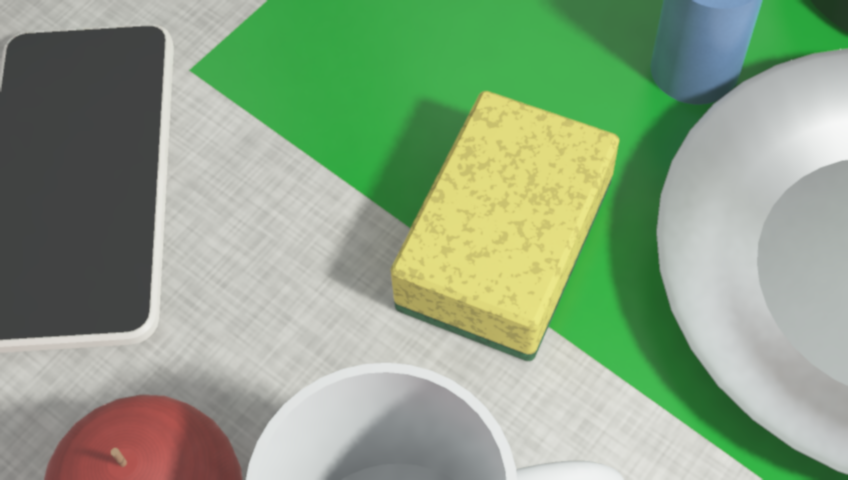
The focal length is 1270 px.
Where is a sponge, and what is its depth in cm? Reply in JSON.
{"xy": [504, 225], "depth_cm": 46.8}
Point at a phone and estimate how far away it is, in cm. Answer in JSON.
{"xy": [83, 185], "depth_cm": 51.2}
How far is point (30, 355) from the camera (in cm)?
48.5
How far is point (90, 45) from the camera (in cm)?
54.7
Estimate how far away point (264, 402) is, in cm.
47.3
